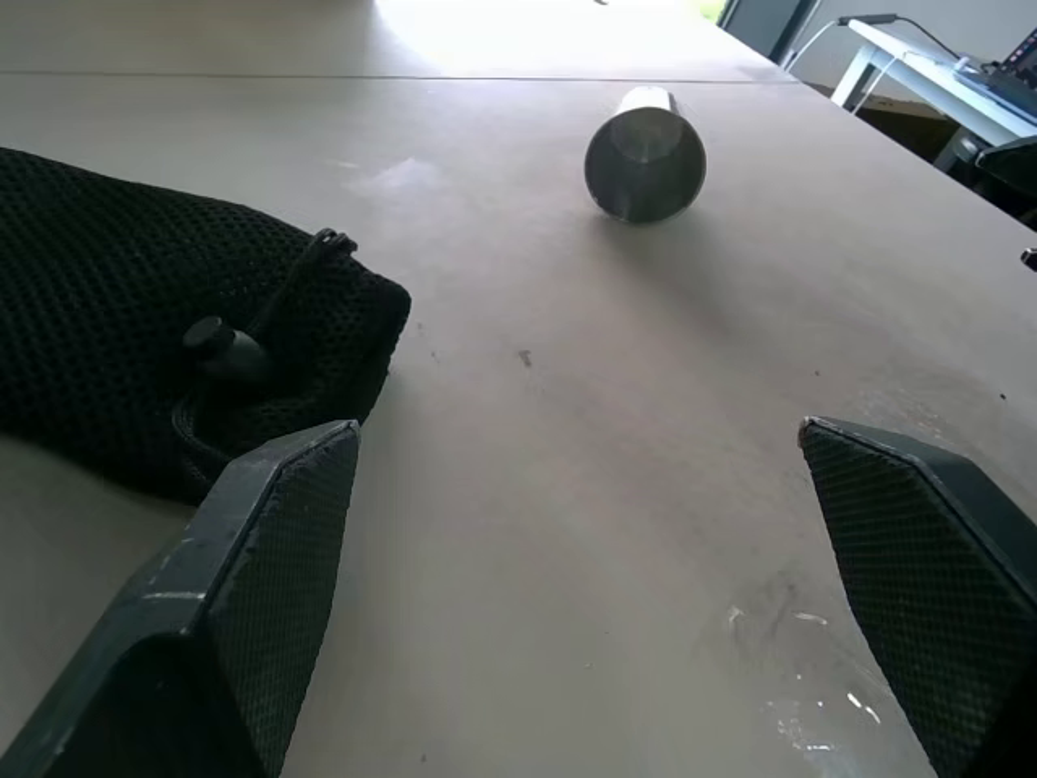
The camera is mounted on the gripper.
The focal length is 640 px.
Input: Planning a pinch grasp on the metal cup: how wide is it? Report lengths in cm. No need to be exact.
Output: roughly 6 cm
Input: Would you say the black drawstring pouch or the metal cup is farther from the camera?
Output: the metal cup
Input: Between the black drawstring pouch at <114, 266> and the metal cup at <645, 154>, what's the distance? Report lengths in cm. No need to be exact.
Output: roughly 24 cm
